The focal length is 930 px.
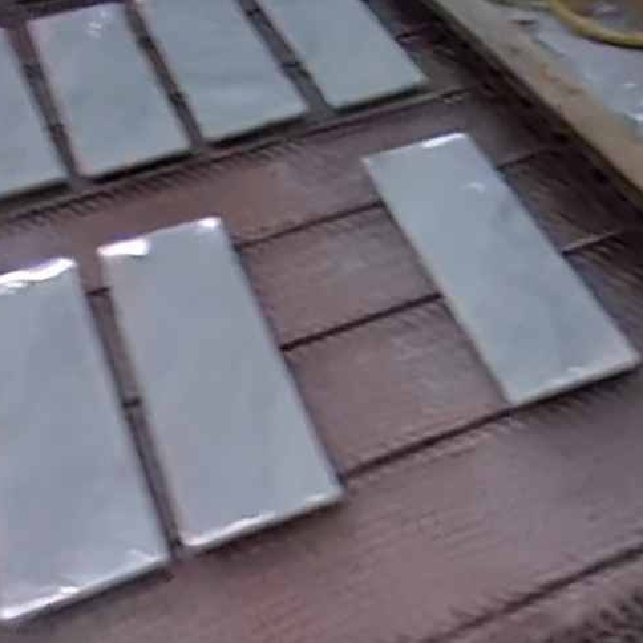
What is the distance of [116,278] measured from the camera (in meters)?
0.809

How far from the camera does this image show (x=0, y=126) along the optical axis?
964mm

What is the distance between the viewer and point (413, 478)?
66.5 cm

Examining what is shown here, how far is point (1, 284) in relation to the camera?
0.810 meters

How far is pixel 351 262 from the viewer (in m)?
0.826

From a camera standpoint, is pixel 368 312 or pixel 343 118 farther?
pixel 343 118

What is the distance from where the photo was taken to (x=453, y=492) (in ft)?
2.154

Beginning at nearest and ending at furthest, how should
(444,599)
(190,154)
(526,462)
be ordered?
(444,599), (526,462), (190,154)

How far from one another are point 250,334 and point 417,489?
0.598 ft

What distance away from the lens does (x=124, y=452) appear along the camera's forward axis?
2.213 ft

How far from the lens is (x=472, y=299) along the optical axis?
766 mm

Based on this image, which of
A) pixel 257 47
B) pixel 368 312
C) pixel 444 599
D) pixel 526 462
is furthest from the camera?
pixel 257 47

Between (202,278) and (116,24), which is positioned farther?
(116,24)

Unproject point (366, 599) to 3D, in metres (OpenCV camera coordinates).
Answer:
(0.029, 0.178, 0.611)

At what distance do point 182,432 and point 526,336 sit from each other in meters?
0.278

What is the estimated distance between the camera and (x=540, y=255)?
799 mm

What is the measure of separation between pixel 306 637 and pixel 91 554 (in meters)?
0.150

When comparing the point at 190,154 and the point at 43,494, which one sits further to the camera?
the point at 190,154

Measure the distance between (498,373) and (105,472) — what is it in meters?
0.301

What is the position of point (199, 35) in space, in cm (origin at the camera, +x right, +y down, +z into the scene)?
(-14.7, -34.7, 112.0)

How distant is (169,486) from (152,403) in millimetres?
78

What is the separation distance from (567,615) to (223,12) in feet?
2.758

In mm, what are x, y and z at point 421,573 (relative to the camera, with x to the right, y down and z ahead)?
(66, 165, 624)
